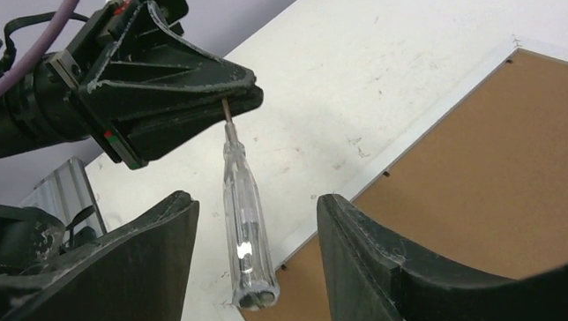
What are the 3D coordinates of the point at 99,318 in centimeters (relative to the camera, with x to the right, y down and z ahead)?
(-3.0, 2.6, 6.1)

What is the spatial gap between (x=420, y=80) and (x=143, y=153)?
378 mm

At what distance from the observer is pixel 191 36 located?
687 mm

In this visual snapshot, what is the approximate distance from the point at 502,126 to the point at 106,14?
1.199ft

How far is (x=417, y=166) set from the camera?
39.0cm

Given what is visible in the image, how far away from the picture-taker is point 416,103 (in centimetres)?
46.2

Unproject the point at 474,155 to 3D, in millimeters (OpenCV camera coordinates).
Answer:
(182, -5, 376)

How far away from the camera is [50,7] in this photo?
1.783 feet

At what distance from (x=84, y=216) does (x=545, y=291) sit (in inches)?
24.01

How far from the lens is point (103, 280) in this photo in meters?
0.07

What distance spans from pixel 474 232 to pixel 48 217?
0.42 metres

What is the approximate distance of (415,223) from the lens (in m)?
0.35

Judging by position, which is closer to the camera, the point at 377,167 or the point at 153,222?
the point at 153,222

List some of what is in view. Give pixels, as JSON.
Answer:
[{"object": "clear-handled screwdriver", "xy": [246, 224]}]

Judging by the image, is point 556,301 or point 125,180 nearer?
point 556,301

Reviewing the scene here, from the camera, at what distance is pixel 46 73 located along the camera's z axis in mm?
215

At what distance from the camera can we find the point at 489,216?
0.34 meters

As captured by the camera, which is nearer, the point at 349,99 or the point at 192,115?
the point at 192,115
